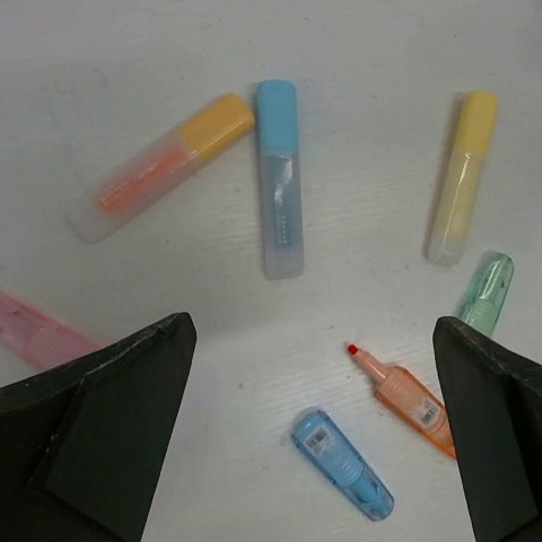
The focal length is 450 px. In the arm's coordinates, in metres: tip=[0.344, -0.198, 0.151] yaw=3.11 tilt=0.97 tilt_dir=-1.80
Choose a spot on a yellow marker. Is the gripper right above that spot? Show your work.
Yellow marker: at (478, 115)
Where the gripper would land: (263, 314)
Offset right in the image ≈ 0.138 m
Offset up in the image ≈ 0.132 m
Image right, in the arm's axes = (cos(yaw), sin(yaw)) = (cos(3.11), sin(3.11)) = (-1.000, 0.032)
Image up, in the arm's axes = (-sin(yaw), cos(yaw)) = (-0.032, -1.000)
Move = offset right × image right + offset up × image up = 0.138 × (-1.000, 0.032) + 0.132 × (-0.032, -1.000) = (-0.142, -0.128) m
New position = tip + move = (0.344, -0.198) + (-0.142, -0.128) = (0.202, -0.326) m
Distance to move = √((-0.142)² + (-0.128)²) = 0.191 m
Lined up (within 0.02 m)? 0.191 ≥ 0.02, so no
